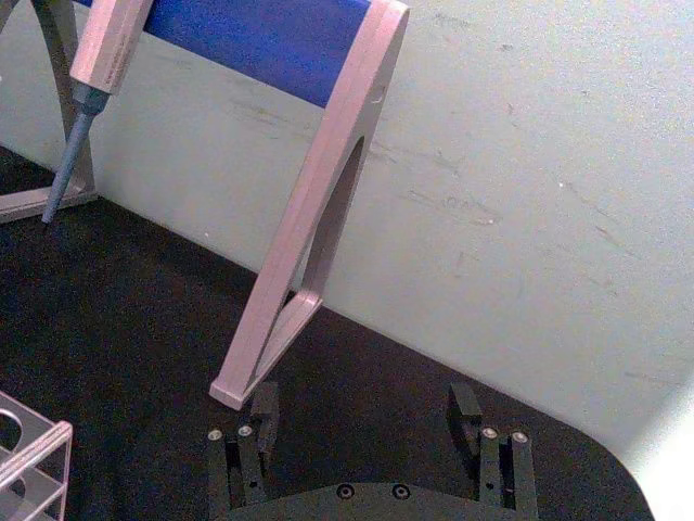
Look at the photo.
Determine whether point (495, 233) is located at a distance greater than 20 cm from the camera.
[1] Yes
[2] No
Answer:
[1]
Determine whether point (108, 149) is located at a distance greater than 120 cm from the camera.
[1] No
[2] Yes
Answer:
[1]
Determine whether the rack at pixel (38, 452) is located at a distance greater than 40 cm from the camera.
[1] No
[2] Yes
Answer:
[1]
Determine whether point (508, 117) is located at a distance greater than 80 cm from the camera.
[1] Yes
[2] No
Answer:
[2]
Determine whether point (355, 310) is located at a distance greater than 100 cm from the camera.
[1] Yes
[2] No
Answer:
[2]
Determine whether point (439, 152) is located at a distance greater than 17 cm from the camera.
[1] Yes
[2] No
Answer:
[1]
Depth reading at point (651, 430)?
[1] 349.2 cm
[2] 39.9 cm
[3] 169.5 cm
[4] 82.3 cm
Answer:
[2]
